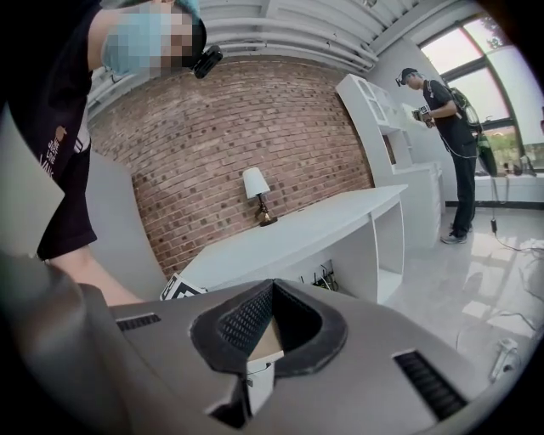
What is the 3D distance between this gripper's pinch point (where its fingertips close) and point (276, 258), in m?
0.26

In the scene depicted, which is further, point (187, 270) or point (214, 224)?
point (214, 224)

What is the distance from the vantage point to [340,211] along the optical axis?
57.6cm

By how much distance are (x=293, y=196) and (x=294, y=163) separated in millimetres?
282

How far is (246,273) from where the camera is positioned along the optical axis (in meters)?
0.34

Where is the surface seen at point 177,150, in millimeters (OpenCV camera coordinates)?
(-722, -489, 780)

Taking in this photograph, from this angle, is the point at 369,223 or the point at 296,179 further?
the point at 296,179

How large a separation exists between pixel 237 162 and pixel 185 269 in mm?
777

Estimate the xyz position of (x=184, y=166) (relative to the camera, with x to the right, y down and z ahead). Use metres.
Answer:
(-0.645, -0.356, 0.805)

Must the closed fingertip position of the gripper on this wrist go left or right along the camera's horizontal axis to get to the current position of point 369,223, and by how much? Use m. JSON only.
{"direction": "right", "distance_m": 0.482}

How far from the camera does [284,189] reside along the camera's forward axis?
1.00 metres

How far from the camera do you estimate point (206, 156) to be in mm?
844

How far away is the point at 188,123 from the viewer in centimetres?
78.4

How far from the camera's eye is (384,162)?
0.99 metres

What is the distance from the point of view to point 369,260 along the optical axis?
60.4 cm

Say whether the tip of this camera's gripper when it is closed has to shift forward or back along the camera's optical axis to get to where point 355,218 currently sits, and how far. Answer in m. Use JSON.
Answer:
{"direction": "forward", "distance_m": 0.305}

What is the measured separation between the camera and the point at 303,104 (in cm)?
102.6

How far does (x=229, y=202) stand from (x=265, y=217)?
0.29 meters

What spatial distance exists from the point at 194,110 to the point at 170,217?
0.90 metres

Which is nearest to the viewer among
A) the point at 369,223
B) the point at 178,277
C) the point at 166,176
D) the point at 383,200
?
the point at 178,277

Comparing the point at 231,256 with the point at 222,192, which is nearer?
the point at 231,256

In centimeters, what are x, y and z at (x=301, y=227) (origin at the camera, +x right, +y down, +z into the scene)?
(13.3, 5.6, 57.5)

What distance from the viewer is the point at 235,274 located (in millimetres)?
344

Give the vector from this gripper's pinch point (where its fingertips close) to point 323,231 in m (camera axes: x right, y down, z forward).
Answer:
(0.187, 0.005, 0.323)

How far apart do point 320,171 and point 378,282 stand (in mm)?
968

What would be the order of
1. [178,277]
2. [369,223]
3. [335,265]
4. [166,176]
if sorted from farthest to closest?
[335,265] > [166,176] > [369,223] > [178,277]

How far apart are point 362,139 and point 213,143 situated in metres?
1.49
